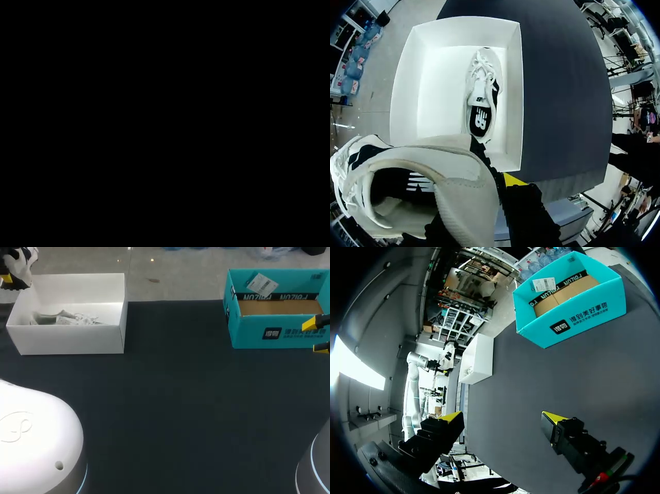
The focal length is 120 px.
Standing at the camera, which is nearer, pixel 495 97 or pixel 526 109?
pixel 495 97

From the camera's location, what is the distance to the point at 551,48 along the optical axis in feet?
1.322

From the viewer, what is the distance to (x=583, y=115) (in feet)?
1.392

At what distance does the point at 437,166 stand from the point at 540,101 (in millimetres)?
396

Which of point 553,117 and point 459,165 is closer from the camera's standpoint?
point 459,165

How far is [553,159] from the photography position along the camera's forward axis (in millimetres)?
404

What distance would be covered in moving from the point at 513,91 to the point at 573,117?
0.985 ft

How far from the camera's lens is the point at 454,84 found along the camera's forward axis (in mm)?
355

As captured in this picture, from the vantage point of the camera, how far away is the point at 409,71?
259 mm

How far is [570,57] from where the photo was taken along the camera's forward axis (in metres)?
0.417

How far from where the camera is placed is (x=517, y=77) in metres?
0.269

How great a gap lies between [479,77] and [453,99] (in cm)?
12.0

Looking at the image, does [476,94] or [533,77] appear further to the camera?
[533,77]

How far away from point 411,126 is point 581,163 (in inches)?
27.17

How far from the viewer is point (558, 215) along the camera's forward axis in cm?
52.7

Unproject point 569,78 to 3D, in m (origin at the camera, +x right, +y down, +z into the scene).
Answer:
(0.313, -0.194, 0.413)

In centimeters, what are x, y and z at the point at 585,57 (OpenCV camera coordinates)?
(47.9, -35.5, 43.3)

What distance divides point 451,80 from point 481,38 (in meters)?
0.173

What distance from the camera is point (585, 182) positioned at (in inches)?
17.21

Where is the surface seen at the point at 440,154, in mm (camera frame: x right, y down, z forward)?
(-38, 22, 76)

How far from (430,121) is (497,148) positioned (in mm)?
231

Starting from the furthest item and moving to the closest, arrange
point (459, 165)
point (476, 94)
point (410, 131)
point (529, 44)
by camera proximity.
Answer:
1. point (529, 44)
2. point (410, 131)
3. point (476, 94)
4. point (459, 165)

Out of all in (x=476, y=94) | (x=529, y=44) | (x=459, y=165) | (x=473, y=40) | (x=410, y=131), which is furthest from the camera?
(x=529, y=44)
